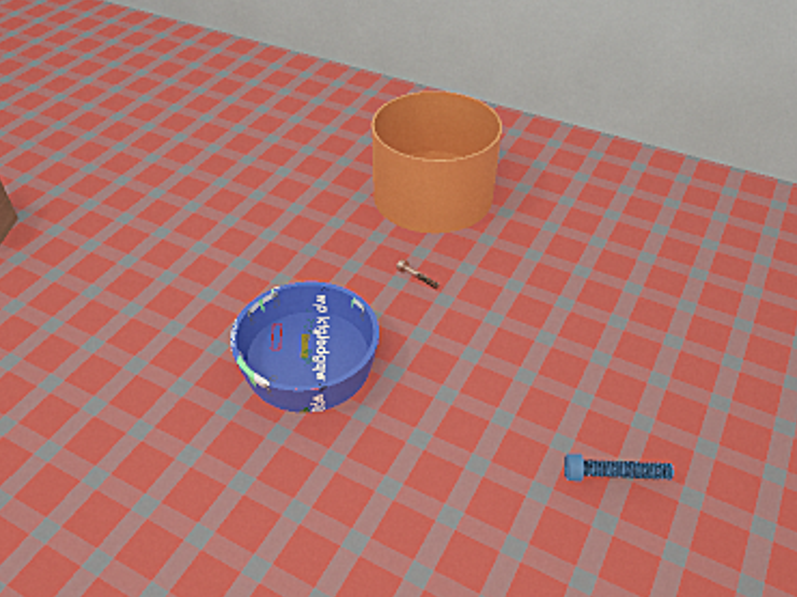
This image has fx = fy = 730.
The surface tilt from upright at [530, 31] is 0°.
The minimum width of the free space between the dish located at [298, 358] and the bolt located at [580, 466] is 7.7 centimetres.
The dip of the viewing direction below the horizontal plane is 44°.
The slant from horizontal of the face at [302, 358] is 0°.
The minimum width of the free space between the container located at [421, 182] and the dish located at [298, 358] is 6.4 centimetres.
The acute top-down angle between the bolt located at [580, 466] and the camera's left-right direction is 2°.
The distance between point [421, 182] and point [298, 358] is 10.0 centimetres.
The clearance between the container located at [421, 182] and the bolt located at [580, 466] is 13.2 centimetres.
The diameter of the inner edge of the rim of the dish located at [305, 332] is 5.2 centimetres.
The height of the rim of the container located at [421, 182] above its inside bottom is 3.3 centimetres.
